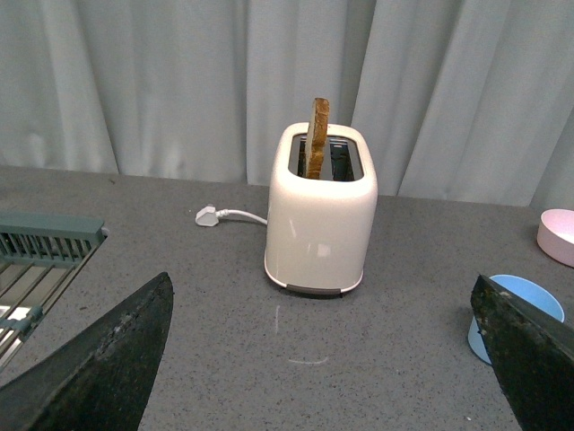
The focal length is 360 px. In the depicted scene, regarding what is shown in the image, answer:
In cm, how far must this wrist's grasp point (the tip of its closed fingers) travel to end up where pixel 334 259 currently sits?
34.3

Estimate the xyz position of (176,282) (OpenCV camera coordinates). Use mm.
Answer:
(-151, 84, 490)

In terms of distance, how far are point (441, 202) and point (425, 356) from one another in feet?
1.285

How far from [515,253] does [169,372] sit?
0.556 meters

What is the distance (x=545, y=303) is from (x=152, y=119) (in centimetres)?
67.6

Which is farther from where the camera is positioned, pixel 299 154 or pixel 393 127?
pixel 393 127

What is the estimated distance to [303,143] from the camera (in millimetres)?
500

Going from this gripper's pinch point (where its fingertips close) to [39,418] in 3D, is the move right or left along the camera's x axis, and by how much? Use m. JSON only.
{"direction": "left", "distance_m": 0.049}

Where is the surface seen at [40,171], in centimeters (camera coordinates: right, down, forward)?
(-51.7, -10.4, 74.5)

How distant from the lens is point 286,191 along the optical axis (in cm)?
40.5

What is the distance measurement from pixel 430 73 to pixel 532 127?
0.212 metres

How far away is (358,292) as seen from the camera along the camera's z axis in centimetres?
49.1

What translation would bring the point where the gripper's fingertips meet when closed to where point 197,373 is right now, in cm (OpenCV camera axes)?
(-10.5, 14.3, 27.7)

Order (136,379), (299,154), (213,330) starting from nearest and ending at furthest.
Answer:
(136,379), (213,330), (299,154)

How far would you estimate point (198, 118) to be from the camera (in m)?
0.671

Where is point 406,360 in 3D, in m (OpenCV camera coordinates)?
(0.137, 0.159, 0.407)

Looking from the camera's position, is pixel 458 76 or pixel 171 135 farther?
pixel 171 135

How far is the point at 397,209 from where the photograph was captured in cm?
68.4

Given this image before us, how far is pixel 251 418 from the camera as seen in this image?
343 millimetres

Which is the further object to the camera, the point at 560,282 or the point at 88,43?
the point at 88,43

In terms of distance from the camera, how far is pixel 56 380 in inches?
2.43

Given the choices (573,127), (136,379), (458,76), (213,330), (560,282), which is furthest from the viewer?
(573,127)

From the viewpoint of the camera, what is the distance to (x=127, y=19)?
1.924 feet

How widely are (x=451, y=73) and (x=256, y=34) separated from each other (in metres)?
0.324

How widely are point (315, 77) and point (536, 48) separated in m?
0.353

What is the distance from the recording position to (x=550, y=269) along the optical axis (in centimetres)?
55.9

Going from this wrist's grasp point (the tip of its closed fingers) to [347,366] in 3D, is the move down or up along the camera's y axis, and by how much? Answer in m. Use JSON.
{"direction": "down", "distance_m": 0.143}
